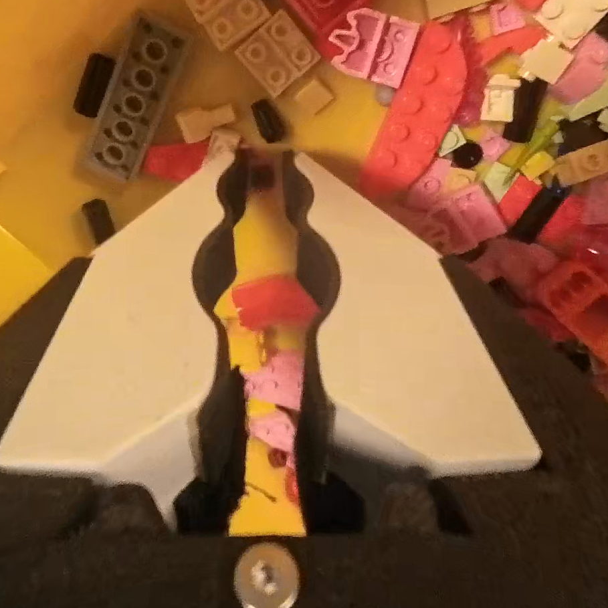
A straight line from the spot at (x=243, y=251) to the red wedge located at (x=172, y=160) would be 0.04 meters long.
The distance from the camera to the spot at (x=267, y=516) comes out to 0.22 meters.
In the comparison between the spot at (x=501, y=18) and the red wedge located at (x=172, y=160), the closer to the camera is the spot at (x=501, y=18).
Of the spot at (x=423, y=40) and the spot at (x=29, y=472), the one sitting further away is the spot at (x=423, y=40).
From the spot at (x=539, y=193) to the spot at (x=29, y=472) it is 0.14 meters.
From the camera, the spot at (x=243, y=251) is more distant than the spot at (x=368, y=384) by 0.09 meters.
